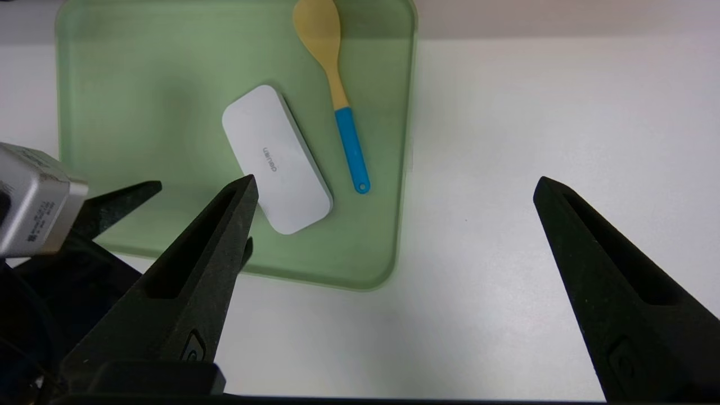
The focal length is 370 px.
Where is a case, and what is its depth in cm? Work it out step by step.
Location: (275, 161)
Endpoints: (243, 95), (308, 225)
Size in pixels = sqrt((308 - 243)^2 + (225 - 95)^2) = 145 px
Actual size ≈ 13.1 cm
Depth = focal length * actual size / size in pixels = 370 * 13.1 / 145 = 33.4 cm
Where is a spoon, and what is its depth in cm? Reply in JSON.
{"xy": [340, 95], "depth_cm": 32.4}
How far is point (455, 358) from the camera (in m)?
0.335
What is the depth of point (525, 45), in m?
0.300
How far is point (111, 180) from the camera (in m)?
0.400
